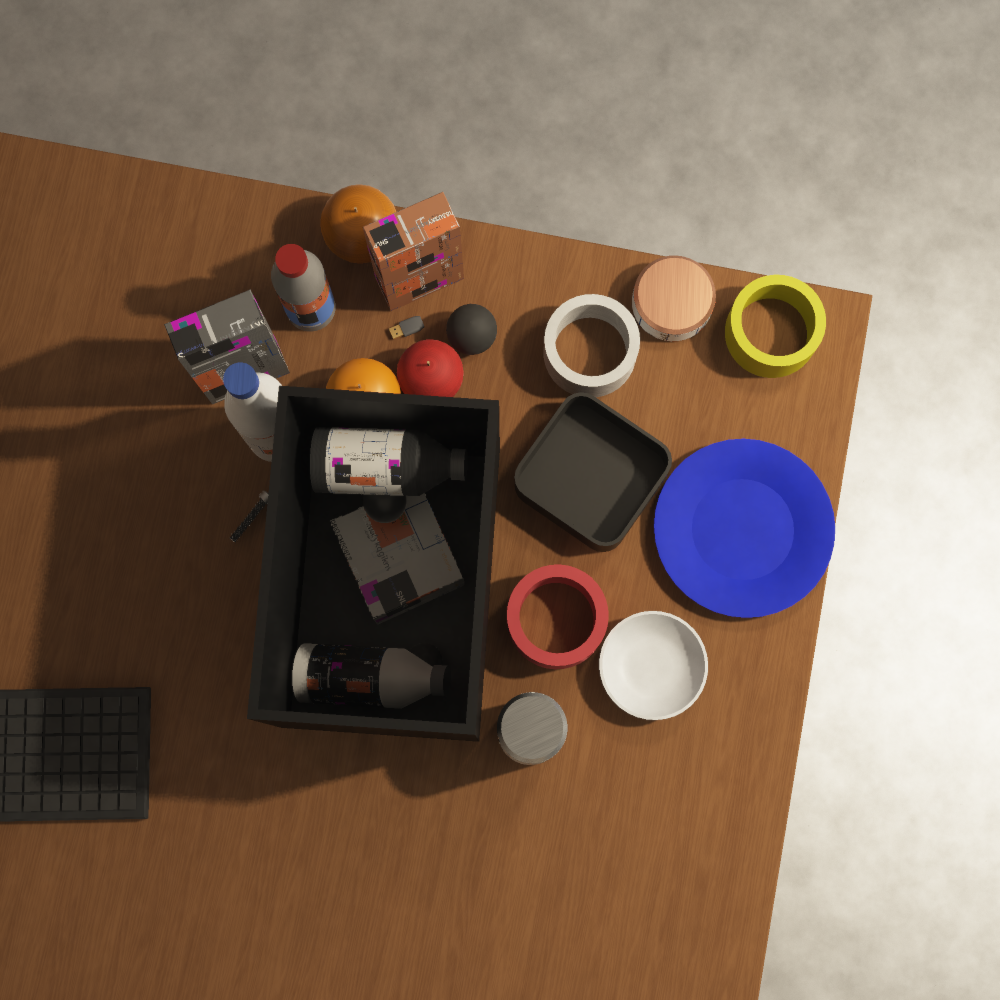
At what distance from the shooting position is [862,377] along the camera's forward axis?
242.9cm

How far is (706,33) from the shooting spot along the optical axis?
252.6cm

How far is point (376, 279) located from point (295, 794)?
21.20 inches

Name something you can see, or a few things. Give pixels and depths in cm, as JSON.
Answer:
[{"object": "can", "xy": [531, 728], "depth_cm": 150.5}, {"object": "box", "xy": [225, 343], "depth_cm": 151.9}]

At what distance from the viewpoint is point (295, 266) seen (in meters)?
1.545

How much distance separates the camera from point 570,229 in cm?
247.1

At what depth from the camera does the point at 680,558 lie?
164.4 cm

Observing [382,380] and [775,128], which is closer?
[382,380]

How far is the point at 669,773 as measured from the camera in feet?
5.309

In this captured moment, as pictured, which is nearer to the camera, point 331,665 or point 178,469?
point 331,665

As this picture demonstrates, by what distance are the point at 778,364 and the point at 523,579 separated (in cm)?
34.0

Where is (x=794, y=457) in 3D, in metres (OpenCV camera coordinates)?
(0.302, -0.044, 1.657)

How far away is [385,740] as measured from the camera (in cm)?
162.5

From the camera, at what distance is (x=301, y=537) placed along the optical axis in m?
1.616

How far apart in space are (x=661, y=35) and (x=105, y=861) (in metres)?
1.563

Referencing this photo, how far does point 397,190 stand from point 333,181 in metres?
0.100

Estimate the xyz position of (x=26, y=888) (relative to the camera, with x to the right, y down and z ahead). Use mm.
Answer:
(-469, 385, 1600)
